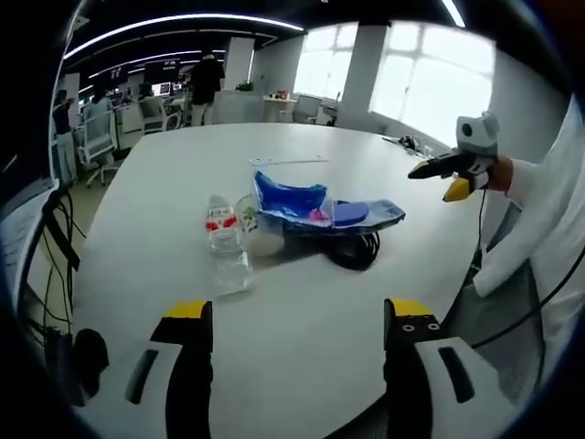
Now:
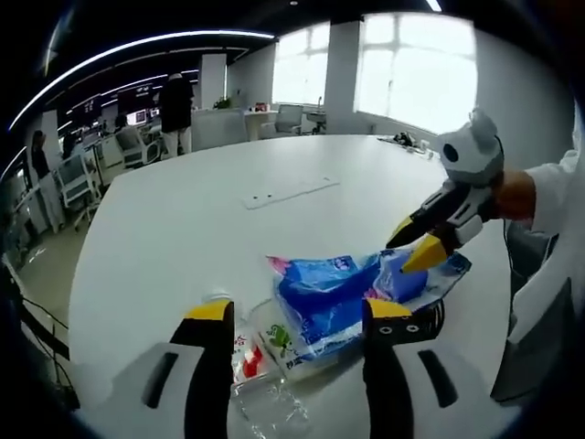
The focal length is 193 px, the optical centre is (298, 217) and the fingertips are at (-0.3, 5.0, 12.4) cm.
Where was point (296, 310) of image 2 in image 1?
[262, 192]
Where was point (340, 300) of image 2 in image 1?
[292, 203]
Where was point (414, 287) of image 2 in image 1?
[352, 219]
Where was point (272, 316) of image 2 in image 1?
[249, 204]
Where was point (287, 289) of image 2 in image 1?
[259, 179]
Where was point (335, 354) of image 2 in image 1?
[281, 227]
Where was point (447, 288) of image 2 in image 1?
[377, 223]
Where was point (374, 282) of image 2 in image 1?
[320, 206]
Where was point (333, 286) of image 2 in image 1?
[287, 188]
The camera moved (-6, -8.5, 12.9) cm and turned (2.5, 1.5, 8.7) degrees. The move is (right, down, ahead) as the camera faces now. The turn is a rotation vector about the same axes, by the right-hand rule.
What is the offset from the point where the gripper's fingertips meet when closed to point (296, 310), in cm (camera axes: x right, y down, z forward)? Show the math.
Same point in image 1: (262, 192)
Lens distortion: too large to triangulate
Depth by eye ≈ 13.3 cm
Right of the camera ≈ -0.1 cm
Down from the camera ≈ 6.9 cm
Offset = (right, down, depth) - fingertips = (-0.1, 6.9, 13.3) - (-0.3, 5.0, 12.4) = (0.2, 1.9, 0.9) cm
Would the fingertips close on that exact spot? no
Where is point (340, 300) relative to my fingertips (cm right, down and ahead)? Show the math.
Same point in image 1: (292, 203)
Lens distortion: too large to triangulate
Depth by eye ≈ 16.6 cm
Right of the camera ≈ 3.9 cm
Down from the camera ≈ 7.7 cm
Offset = (right, down, depth) - fingertips = (3.9, 7.7, 16.6) - (-0.3, 5.0, 12.4) = (4.2, 2.7, 4.2) cm
Would the fingertips close on that exact spot? no
